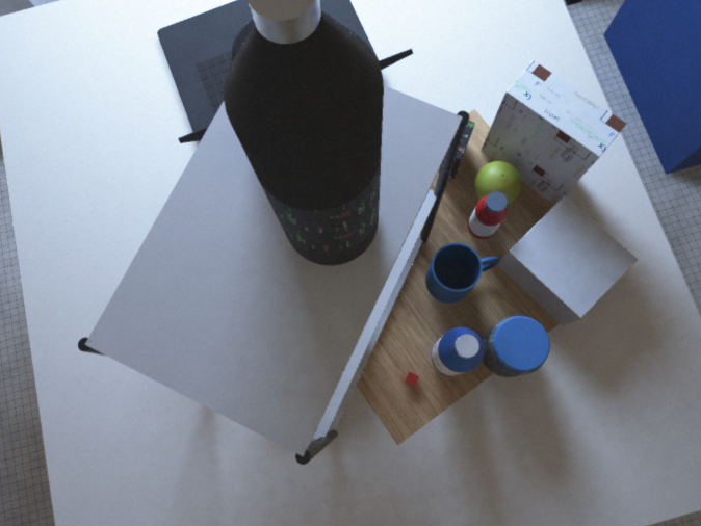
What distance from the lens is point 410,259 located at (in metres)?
0.961

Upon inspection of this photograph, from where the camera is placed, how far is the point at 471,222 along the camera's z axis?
37.35 inches

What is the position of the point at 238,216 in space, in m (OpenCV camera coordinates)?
(-0.105, -0.044, 0.549)

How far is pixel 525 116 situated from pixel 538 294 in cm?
27.4

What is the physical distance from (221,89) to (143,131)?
159mm

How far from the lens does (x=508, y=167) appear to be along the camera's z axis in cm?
93.8

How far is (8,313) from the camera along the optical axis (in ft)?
6.107

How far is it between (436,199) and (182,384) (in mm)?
414

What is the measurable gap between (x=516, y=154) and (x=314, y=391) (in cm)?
59.6

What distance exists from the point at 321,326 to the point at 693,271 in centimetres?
168.8

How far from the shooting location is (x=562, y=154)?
2.794 ft

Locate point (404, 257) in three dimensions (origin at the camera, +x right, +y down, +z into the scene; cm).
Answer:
(6.8, -0.7, 74.8)

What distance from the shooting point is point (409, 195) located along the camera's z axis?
0.548m

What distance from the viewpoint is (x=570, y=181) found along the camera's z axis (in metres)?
0.894

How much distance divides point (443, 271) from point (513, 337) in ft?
0.580

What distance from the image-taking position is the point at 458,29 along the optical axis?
1074 millimetres

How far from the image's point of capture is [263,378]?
0.513 metres

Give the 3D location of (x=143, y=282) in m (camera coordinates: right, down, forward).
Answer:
(-0.191, 0.018, 0.537)
